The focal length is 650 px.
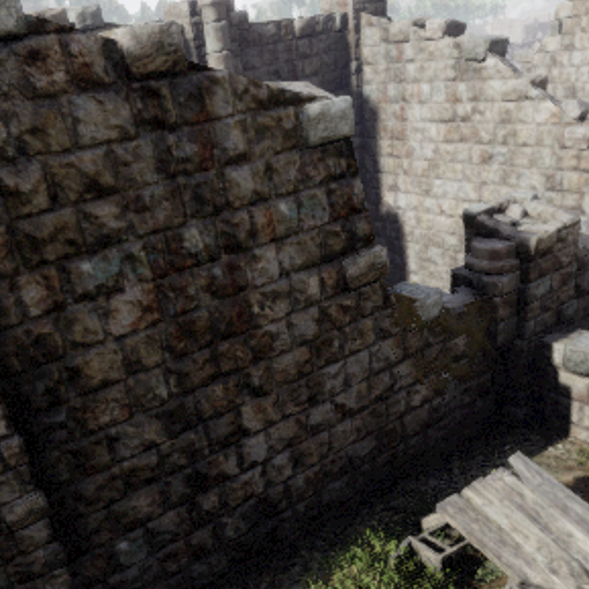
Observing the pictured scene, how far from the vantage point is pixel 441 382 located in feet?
34.4

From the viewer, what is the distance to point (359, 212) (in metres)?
8.70

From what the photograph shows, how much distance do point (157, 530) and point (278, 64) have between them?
14035mm

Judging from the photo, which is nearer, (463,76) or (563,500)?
(563,500)

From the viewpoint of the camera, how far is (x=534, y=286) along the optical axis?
10786mm

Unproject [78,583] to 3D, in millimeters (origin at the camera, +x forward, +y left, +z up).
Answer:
(7156, 2545, -3405)

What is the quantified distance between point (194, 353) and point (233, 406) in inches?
37.5

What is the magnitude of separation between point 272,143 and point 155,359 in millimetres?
2749

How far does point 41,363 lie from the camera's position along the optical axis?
6.47 metres

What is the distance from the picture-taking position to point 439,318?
10071mm

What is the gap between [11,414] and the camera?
6365 millimetres

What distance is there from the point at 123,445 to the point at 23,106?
140 inches

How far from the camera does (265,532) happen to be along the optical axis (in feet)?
29.0

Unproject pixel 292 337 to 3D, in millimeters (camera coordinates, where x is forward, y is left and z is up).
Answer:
(8413, 31, -593)

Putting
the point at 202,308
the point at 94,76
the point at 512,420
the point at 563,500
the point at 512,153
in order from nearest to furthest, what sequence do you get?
the point at 94,76, the point at 202,308, the point at 563,500, the point at 512,420, the point at 512,153

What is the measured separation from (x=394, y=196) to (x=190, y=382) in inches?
535

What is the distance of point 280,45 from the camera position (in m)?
18.4

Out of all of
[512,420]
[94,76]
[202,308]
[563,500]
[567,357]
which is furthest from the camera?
[512,420]

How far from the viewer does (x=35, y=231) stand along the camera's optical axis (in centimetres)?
624

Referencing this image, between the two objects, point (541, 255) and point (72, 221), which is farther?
point (541, 255)

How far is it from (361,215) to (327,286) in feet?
3.33

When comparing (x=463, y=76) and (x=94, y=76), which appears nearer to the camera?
(x=94, y=76)

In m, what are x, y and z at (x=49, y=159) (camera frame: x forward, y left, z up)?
(6.22, 2.25, 1.19)
